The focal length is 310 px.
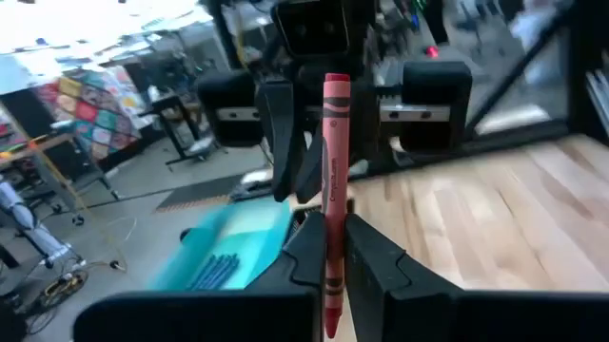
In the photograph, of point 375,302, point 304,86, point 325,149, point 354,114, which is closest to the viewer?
point 375,302

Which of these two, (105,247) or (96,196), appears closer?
(105,247)

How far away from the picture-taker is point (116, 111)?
5.071 m

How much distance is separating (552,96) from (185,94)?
440.1cm

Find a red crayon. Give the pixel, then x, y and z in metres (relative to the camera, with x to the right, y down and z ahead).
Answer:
(333, 142), at (0.008, -0.010, 0.097)

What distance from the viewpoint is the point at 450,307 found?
0.039 meters

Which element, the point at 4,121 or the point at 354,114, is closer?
the point at 354,114

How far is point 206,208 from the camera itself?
9.504ft

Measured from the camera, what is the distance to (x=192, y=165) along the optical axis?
4.236m

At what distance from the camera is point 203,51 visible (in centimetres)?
425.0

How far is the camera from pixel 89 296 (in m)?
2.210

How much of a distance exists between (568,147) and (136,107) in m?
5.709

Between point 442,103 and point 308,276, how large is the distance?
0.170m

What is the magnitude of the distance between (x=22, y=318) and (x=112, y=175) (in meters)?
3.417

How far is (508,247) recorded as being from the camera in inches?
15.41

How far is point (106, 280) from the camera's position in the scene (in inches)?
92.05

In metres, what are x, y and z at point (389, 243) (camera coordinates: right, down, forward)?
(0.022, 0.018, 0.081)

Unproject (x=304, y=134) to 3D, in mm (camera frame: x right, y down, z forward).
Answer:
(-2, -28, 216)
